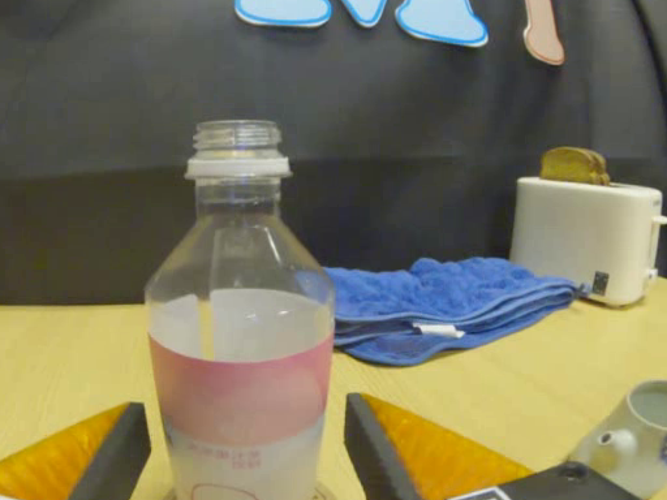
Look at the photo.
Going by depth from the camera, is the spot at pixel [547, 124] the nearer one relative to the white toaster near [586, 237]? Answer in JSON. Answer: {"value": false}
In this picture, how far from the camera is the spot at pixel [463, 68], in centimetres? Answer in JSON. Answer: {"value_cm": 52.6}
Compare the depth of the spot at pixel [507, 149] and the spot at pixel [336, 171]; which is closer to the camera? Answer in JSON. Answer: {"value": "spot at pixel [336, 171]"}
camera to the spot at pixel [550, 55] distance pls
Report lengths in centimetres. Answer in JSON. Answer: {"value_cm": 56.7}
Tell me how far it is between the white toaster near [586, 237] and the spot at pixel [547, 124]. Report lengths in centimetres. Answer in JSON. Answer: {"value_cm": 26.5}
